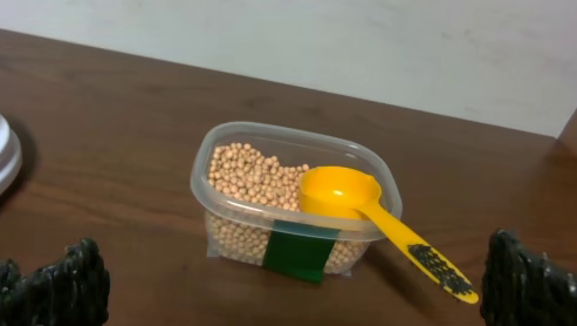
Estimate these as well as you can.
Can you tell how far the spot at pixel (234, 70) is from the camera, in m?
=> Its depth is about 0.607 metres.
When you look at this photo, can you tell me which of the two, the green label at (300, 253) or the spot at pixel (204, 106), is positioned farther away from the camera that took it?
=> I'd go with the spot at pixel (204, 106).
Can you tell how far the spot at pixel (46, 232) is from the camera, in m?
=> 0.293 metres from the camera.
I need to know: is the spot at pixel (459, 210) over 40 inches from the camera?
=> no
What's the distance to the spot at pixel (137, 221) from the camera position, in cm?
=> Somewhere near 32.0 centimetres.
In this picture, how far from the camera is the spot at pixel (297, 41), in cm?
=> About 58.6 centimetres from the camera.
